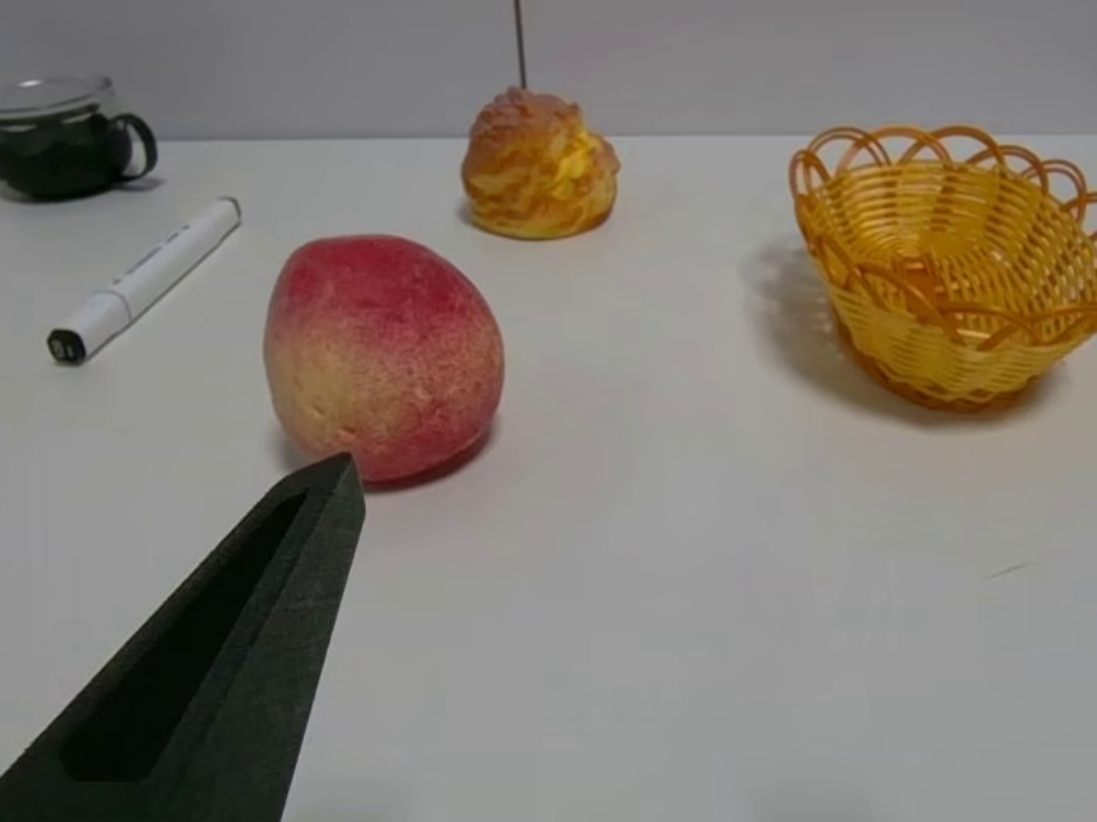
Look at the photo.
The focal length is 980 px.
If they were matching objects, which would take up more pixels in this wrist-camera shot, the cup or the peach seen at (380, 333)?
A. the peach B. the cup
Answer: A
Which would a tape measure from the camera show a smaller reading for, the cup or the peach?
A. the cup B. the peach
Answer: B
If tape were laid horizontally from the left edge of the picture, which would it reach using less tape, the cup or the peach?
A. the cup B. the peach
Answer: A
If the basket seen at (964, 237) were pushed a little toward the right edge of the frame, would it get farther from the centre?
A. yes B. no
Answer: A
If you stood in front of the camera facing into its lens, which hand would be on the side of the peach: left or right?
A. right B. left
Answer: A
To find the basket seen at (964, 237) in a copy of this photo flipped top-to-bottom, should you look on the right or left?
A. left B. right
Answer: B
